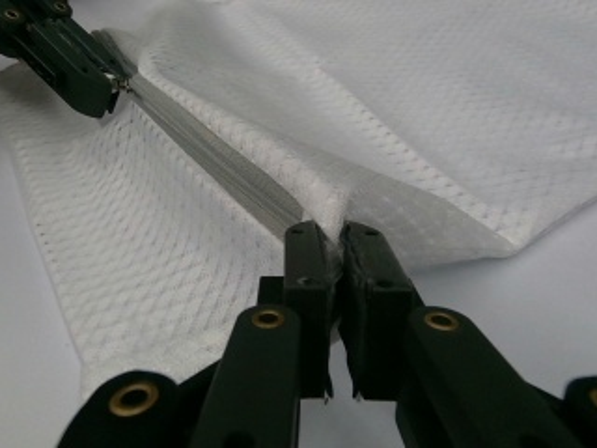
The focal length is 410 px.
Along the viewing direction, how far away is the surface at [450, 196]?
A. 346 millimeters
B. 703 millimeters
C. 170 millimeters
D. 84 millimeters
C
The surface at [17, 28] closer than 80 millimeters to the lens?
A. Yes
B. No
B
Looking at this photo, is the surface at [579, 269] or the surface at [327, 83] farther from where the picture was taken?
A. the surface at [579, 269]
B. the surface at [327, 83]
B
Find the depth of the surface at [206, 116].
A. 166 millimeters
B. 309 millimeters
A
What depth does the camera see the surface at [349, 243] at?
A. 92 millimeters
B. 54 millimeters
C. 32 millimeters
A
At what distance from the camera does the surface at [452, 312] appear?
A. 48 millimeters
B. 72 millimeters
B
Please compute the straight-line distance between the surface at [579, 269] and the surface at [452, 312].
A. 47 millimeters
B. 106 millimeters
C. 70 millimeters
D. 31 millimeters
B
